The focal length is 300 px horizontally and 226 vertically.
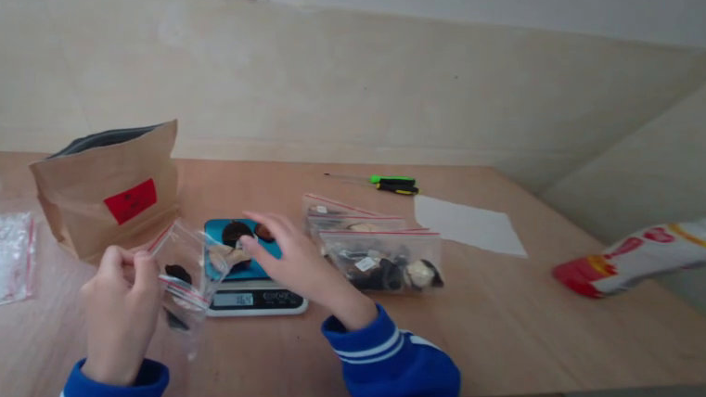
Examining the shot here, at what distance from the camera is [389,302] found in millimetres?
434

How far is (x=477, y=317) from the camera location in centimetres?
48.7

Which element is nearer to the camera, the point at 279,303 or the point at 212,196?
the point at 279,303

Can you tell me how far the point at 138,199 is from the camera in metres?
0.309

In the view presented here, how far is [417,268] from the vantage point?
1.466ft

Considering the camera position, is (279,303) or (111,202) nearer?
(111,202)

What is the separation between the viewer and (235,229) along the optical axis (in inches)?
16.21

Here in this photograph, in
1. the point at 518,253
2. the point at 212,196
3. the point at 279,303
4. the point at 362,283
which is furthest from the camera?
the point at 518,253

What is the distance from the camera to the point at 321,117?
581 millimetres

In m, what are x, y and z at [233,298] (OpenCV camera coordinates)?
(-0.142, 0.166, 0.351)

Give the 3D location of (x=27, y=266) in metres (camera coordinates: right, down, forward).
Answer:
(-0.401, 0.123, 0.272)

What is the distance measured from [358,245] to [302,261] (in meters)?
0.182

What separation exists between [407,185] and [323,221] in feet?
0.896

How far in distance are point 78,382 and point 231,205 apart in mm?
349

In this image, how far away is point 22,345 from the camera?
22.4 centimetres

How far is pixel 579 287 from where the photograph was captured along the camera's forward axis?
569mm

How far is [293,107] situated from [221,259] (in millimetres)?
383

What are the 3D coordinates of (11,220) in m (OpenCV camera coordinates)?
(-0.470, 0.049, 0.291)

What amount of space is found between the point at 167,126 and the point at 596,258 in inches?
24.40

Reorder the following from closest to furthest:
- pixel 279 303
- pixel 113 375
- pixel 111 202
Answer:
pixel 113 375 → pixel 111 202 → pixel 279 303

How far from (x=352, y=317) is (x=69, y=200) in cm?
31.3

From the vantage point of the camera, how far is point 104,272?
196 mm

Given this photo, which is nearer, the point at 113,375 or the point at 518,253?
the point at 113,375
